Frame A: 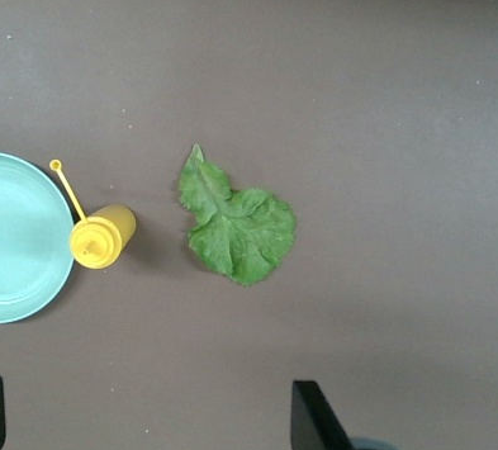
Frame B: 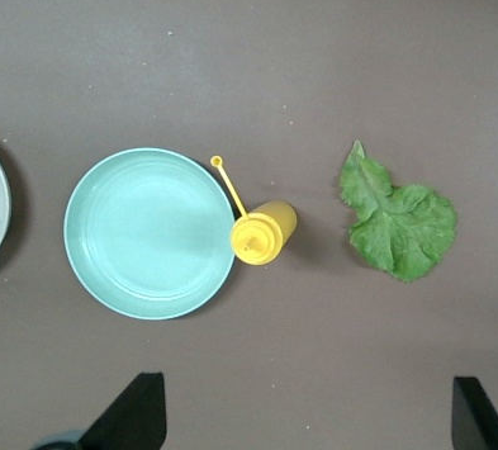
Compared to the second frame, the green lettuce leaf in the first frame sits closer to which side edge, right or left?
left

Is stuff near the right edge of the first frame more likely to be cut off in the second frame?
yes

